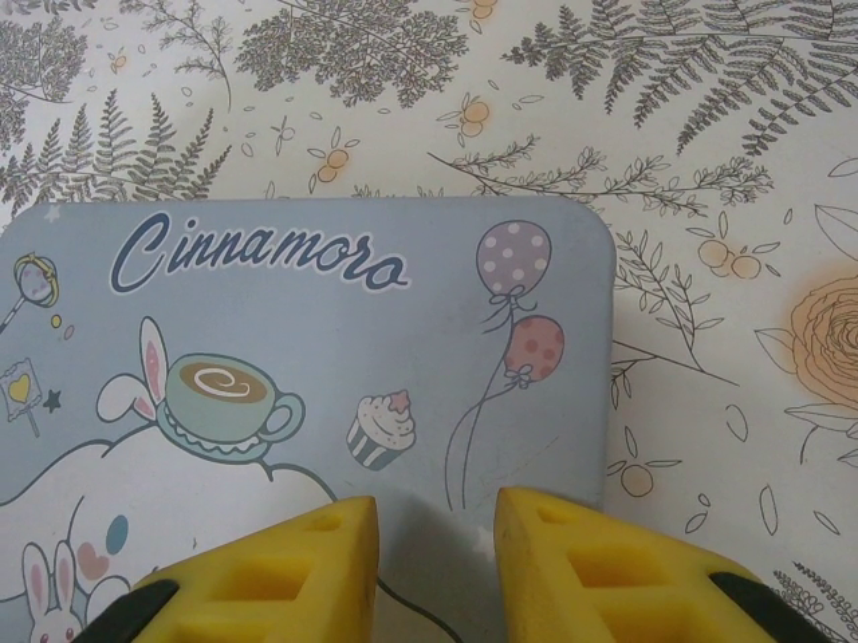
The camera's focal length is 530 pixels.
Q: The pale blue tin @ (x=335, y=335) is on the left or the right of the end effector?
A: Confirmed: left.
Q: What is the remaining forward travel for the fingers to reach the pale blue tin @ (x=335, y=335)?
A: Something like 3.2 cm.
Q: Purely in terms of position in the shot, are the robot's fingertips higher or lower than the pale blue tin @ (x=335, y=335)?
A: The robot's fingertips are lower in the shot.
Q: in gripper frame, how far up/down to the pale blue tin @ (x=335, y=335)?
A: The gripper should go 2.1 cm up.
